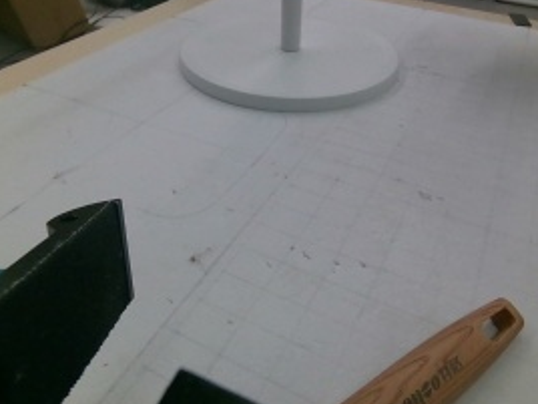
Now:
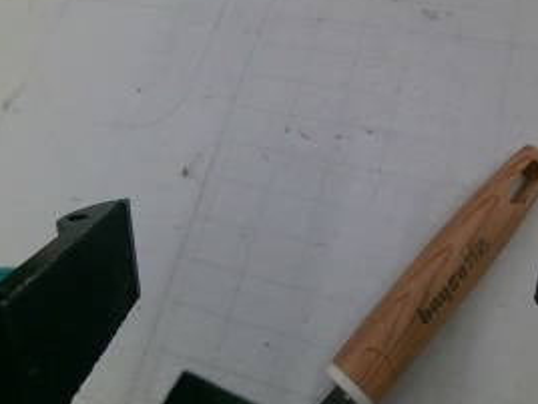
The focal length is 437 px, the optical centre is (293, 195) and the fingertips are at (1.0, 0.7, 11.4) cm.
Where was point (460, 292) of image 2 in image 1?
[433, 401]
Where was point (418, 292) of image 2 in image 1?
[392, 388]
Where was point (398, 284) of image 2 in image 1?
[373, 381]
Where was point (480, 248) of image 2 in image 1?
[454, 366]
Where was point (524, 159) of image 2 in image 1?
[497, 306]
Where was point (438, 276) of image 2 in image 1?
[413, 378]
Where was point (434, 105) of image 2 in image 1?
[422, 257]
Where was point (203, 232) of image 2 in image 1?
[193, 310]
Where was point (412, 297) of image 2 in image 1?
[385, 392]
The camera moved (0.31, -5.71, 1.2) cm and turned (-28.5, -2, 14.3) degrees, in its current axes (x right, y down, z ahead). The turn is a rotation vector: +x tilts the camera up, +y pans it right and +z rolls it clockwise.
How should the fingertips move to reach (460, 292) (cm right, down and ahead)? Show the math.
Match in image 1: (433, 401)
Lens distortion: small
Corrected for the turn = (433, 401) rotated by (28.5, 2, -14.3) degrees = (456, 134)
Shift in y = 134 - 292 = -158 px
Pixels from centre = 134 - 195 = -61 px
Depth = (focal length * move down - pixels from centre * move ahead) / shift = (437 * (-5.71) - (-61) * 1.2) / (-158) = (-2495.27 - (-73.2)) / (-158) = -2422.07 / (-158) = 15.3 cm
Right of the camera = (x - centre x) * depth / focal length = (460 - 293) * 15.3 / 437 = 5.8 cm
Down from the camera = (y - centre y) * depth / focal length = (292 - 195) * 15.3 / 437 = 3.4 cm
From the fingertips = (right, down, depth) - fingertips = (5.8, 3.4, 15.3) - (1.0, 0.7, 11.4) = (4.8, 2.7, 3.9) cm
If I closed now, would that point be between the fingertips? no
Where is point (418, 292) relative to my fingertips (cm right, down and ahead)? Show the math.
Match in image 1: (392, 388)
Lens distortion: small
Corrected for the turn = (392, 388) rotated by (28.5, 2, -14.3) degrees = (416, 132)
Shift in y = 132 - 292 = -160 px
Pixels from centre = 132 - 195 = -63 px
Depth = (focal length * move down - pixels from centre * move ahead) / shift = (437 * (-5.71) - (-63) * 1.2) / (-160) = (-2495.27 - (-75.6)) / (-160) = -2419.67 / (-160) = 15.1 cm
Right of the camera = (x - centre x) * depth / focal length = (418 - 293) * 15.1 / 437 = 4.3 cm
Down from the camera = (y - centre y) * depth / focal length = (292 - 195) * 15.1 / 437 = 3.4 cm
From the fingertips = (right, down, depth) - fingertips = (4.3, 3.4, 15.1) - (1.0, 0.7, 11.4) = (3.3, 2.7, 3.7) cm
If I closed now, would that point be between the fingertips? no
